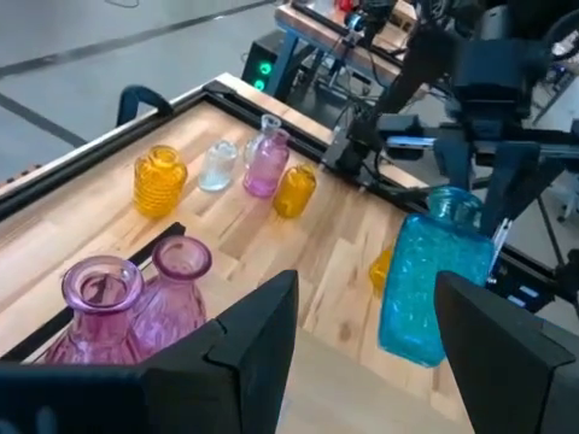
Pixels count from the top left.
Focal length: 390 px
To keep the tall pink vase near (270,157) from colliding with the amber vase near (161,169), which sideways direction in the image should it not be moved, right or left?
=> left
If a divider were set up midway between the tall pink vase near (270,157) and the amber vase near (161,169), which compartment would the tall pink vase near (270,157) end up in, from the camera's view: left or right?
=> right
